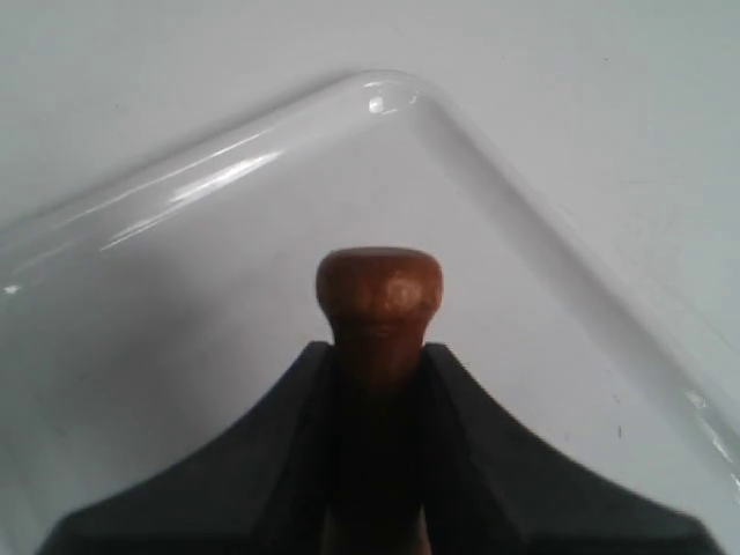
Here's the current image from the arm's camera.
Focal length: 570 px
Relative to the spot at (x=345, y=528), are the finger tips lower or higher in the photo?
Higher.
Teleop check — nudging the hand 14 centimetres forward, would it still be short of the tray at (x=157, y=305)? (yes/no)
No.
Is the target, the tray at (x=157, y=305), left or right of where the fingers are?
left
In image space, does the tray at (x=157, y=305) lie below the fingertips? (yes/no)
No.
